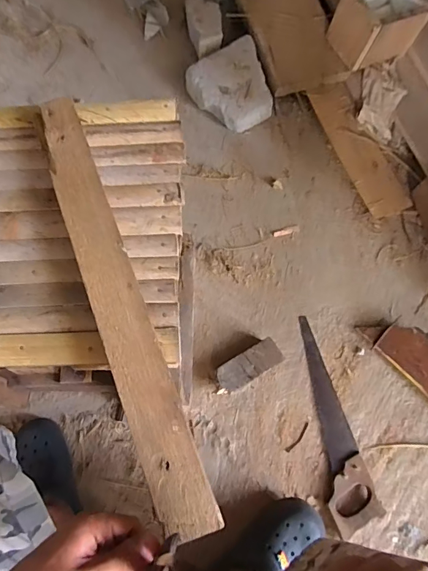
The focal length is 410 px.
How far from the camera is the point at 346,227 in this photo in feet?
3.31

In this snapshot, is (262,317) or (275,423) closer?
(275,423)

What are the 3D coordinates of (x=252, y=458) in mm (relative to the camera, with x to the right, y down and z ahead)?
(74, 342, 788)

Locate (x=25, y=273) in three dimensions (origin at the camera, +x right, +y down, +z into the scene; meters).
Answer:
(-0.230, -0.014, 0.478)

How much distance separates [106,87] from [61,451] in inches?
36.51

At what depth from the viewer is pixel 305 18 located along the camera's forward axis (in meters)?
1.16

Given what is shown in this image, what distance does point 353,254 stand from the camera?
98.7 centimetres

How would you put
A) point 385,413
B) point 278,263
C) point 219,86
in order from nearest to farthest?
point 385,413, point 278,263, point 219,86

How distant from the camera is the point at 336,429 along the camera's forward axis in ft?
2.70

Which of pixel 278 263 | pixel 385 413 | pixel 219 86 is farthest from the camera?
pixel 219 86

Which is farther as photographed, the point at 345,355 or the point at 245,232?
the point at 245,232

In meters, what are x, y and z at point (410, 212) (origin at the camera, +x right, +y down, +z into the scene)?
(0.433, -0.154, 1.031)

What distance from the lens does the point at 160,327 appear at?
467 millimetres

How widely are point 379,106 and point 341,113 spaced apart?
8.2 centimetres

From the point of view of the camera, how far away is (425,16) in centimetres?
108.8

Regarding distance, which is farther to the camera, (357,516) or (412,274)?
(412,274)

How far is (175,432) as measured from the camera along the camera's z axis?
0.39m

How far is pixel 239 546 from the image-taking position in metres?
0.71

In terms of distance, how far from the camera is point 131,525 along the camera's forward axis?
31.5cm

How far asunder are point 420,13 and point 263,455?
1.03m

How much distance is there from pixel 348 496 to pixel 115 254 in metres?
0.64

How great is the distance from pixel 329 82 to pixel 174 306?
34.64 inches

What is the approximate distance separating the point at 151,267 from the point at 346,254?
24.12 inches
